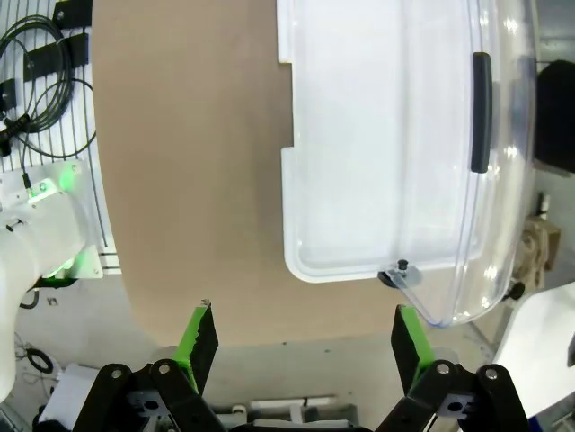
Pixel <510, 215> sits 27 centimetres from the camera.
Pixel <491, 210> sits 25 centimetres from the camera.
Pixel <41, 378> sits 159 centimetres from the camera.
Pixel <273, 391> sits 165 centimetres from the camera.
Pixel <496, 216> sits 26 centimetres from the camera.
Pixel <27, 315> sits 145 centimetres from the camera.
